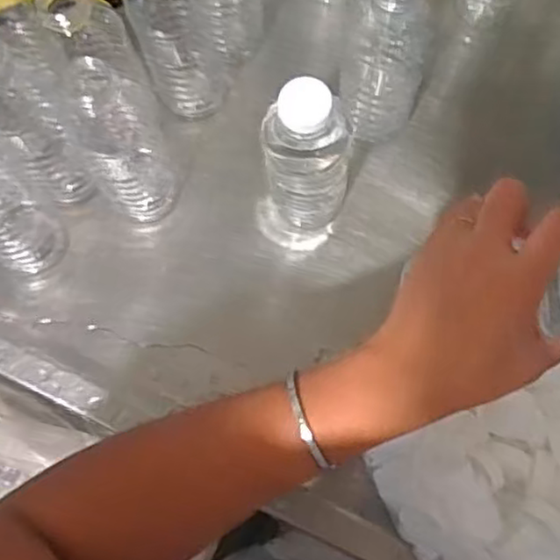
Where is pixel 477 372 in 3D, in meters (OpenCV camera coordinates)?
(0.102, 0.048, 0.354)

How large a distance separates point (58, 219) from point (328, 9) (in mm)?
314

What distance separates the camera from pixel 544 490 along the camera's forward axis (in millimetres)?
435

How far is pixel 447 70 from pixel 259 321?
349 millimetres

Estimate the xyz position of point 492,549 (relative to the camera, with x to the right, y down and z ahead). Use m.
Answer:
(0.128, 0.161, 0.416)

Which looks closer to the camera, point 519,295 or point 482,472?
point 519,295

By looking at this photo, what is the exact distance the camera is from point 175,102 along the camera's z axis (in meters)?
0.555

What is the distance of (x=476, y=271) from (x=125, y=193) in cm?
29.0

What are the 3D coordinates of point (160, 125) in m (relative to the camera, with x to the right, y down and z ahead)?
(-0.097, -0.125, 0.554)

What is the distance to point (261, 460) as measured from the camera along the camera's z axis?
0.358 m

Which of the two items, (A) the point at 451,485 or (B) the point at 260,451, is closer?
(B) the point at 260,451

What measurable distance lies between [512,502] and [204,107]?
15.08 inches

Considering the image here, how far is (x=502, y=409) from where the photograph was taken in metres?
0.446

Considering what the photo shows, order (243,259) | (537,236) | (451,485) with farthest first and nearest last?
1. (243,259)
2. (451,485)
3. (537,236)

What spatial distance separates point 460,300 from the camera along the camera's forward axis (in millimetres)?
349

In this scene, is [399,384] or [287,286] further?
[287,286]

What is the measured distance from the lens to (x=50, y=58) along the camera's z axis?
483 millimetres

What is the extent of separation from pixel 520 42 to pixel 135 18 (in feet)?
1.470

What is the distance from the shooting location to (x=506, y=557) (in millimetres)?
415

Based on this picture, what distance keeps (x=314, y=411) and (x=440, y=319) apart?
8.0 centimetres

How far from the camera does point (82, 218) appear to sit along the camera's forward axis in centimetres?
55.7

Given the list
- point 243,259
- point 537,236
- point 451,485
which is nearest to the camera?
point 537,236

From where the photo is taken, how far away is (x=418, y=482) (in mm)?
436
